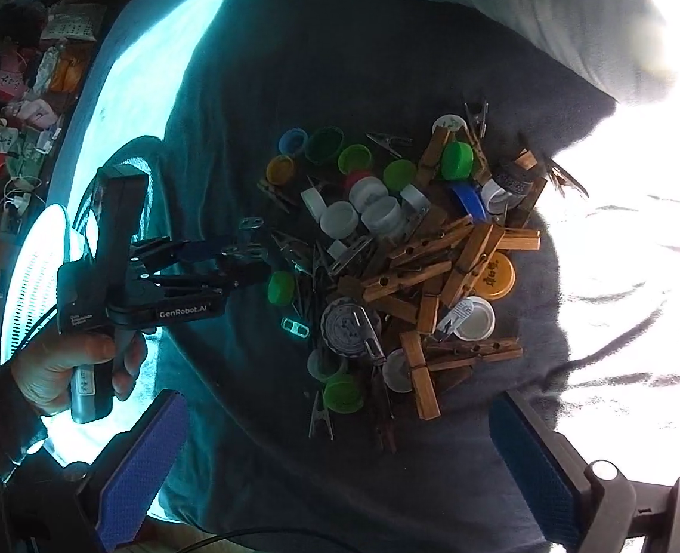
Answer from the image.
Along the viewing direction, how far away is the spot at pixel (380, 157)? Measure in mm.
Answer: 287
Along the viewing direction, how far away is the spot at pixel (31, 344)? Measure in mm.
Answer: 193
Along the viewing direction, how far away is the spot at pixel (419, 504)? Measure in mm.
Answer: 214
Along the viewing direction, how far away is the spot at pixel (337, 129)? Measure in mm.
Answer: 310
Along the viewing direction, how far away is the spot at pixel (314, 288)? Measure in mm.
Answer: 276
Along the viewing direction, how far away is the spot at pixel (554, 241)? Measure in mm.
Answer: 211
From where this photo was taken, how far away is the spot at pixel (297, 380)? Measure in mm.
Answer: 279
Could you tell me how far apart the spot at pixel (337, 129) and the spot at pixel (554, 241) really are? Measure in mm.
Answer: 204
